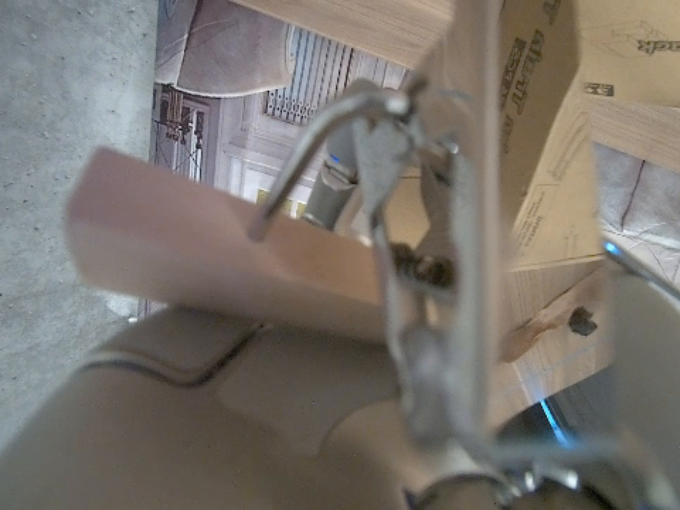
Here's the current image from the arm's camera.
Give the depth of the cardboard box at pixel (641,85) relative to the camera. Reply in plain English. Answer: I'd say 6.5 in.
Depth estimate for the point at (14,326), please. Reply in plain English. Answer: The point at (14,326) sits about 24.9 in away.
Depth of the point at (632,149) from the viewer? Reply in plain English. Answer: 16.1 in.
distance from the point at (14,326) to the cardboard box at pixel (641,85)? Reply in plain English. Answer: About 34.9 in apart.
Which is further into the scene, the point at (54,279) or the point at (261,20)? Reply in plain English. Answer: The point at (54,279), it's more distant.
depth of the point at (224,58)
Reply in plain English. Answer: It's about 22.4 in away.
